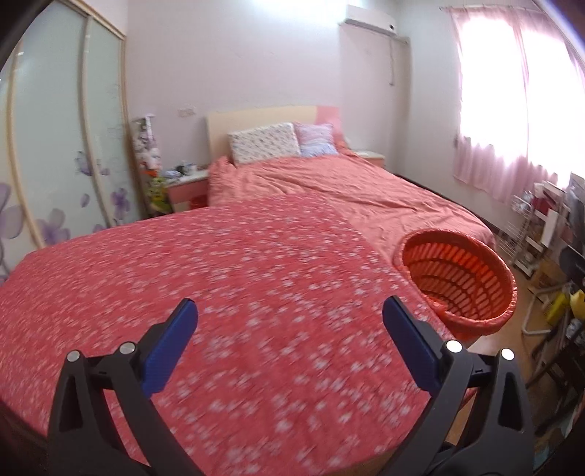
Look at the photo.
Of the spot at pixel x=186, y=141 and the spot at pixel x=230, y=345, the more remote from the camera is the spot at pixel x=186, y=141.
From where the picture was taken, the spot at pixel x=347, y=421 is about 14.7 cm away.
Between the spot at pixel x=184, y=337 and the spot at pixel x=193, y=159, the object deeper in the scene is the spot at pixel x=193, y=159.
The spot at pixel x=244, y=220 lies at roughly 47.8 cm from the camera.
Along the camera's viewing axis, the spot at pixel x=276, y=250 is 37.9 cm out.
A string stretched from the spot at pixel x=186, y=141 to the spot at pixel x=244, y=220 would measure 203.4 cm.
